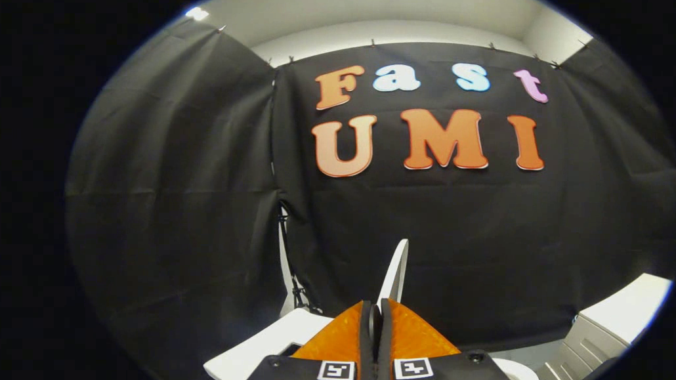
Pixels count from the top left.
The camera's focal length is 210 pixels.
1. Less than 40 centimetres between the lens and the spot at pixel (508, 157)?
no
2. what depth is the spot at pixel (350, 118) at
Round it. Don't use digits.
one hundred six centimetres
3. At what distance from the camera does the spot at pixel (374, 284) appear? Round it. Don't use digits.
ninety-nine centimetres
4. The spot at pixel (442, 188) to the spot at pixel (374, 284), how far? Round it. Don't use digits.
sixty-five centimetres
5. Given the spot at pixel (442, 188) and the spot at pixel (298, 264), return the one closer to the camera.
the spot at pixel (442, 188)
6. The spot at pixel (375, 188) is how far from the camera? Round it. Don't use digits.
ninety-eight centimetres
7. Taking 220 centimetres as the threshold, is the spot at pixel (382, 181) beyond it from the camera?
no
